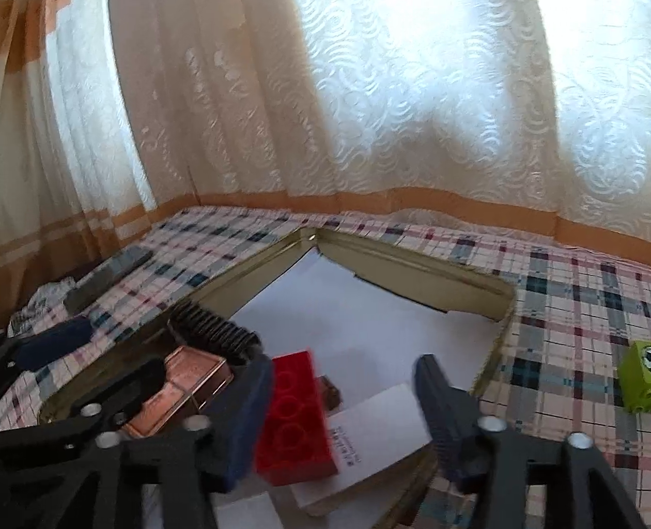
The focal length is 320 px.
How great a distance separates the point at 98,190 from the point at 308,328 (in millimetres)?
822

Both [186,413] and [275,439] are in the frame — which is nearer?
[275,439]

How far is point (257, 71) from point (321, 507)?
0.440 metres

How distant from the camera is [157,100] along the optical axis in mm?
465

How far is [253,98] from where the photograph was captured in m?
0.394

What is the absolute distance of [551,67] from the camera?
0.197 metres

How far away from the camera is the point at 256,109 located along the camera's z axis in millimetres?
404

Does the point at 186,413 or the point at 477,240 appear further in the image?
the point at 477,240

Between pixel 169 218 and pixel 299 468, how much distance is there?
576 millimetres

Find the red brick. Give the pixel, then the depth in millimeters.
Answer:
[297,430], 119 millimeters

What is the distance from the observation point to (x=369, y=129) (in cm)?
34.8

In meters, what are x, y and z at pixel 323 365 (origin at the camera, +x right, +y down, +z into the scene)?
(-0.002, 0.067, 0.205)

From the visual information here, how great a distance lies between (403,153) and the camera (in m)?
0.364

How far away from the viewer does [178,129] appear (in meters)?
0.494

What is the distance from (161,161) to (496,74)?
57.2 centimetres

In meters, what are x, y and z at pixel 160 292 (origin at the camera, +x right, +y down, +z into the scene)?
(-0.194, 0.031, 0.337)

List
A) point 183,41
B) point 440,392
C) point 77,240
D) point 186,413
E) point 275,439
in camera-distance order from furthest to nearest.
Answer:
point 77,240
point 183,41
point 186,413
point 275,439
point 440,392

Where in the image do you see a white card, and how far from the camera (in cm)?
[380, 435], 13.1 cm

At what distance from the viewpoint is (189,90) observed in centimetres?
43.3
